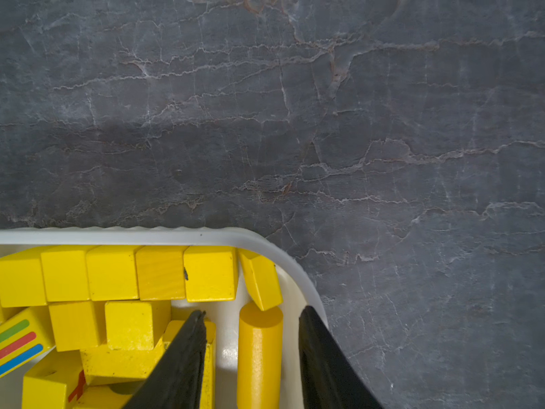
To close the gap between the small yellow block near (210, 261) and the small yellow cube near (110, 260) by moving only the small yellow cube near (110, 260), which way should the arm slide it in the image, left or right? Right
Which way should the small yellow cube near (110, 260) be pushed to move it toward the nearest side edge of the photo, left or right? Left
